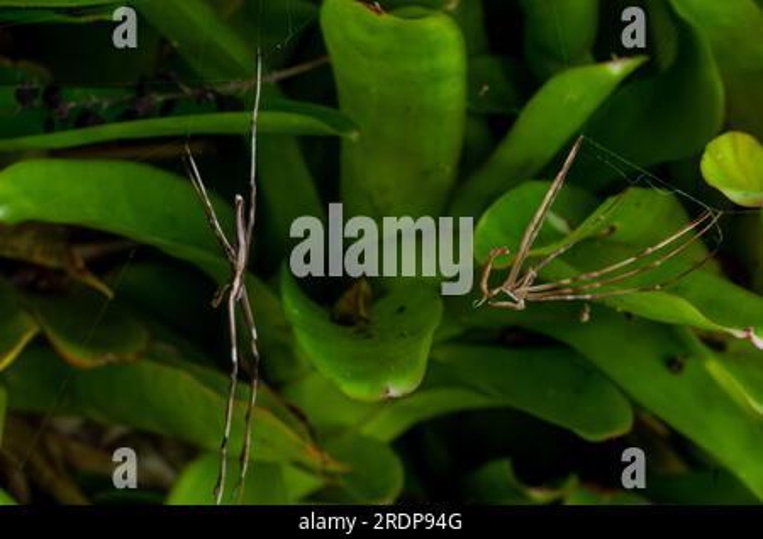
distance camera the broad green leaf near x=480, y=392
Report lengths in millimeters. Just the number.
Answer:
417
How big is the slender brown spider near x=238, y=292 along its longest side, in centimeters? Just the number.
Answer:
9.4
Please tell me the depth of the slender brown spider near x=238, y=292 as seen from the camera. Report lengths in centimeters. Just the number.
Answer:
35.2
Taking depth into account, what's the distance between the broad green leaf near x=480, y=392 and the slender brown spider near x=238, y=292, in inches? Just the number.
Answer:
3.5
